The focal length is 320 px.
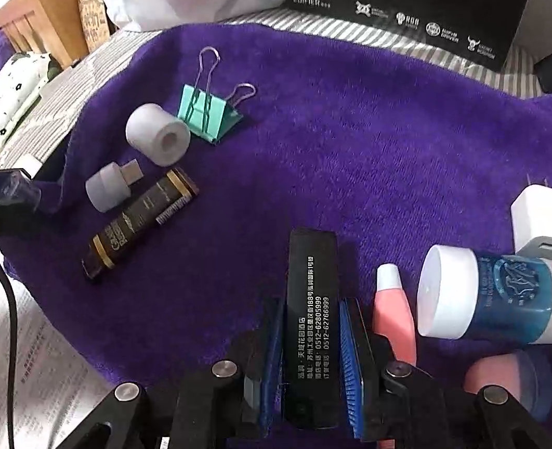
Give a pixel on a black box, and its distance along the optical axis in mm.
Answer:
[311, 289], 120 mm

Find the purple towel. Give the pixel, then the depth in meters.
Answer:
(357,143), 0.169 meters

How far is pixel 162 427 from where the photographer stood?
67 millimetres

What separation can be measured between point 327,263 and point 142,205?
0.10 meters

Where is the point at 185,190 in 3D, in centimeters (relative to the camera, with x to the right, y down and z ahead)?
(-4.7, -1.8, 16.1)

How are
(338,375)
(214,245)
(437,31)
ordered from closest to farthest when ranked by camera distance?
(338,375)
(214,245)
(437,31)

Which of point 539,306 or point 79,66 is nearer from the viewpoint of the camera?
point 539,306

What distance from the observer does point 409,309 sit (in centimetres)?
11.4

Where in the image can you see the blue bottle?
(508, 296)

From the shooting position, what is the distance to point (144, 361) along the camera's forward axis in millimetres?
131

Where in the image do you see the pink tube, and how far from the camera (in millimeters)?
[393, 309], 115 millimeters

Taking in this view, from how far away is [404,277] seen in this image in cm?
13.1

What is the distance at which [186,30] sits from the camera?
0.690 feet

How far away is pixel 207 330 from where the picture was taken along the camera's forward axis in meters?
0.14

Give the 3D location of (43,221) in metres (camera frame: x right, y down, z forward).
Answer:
(-0.150, -0.002, 0.166)

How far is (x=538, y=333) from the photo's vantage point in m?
0.09

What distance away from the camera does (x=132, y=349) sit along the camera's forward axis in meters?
0.13

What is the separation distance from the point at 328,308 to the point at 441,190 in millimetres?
87

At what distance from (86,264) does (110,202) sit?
0.04 m

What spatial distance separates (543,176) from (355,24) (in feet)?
0.67

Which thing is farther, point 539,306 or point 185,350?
point 185,350
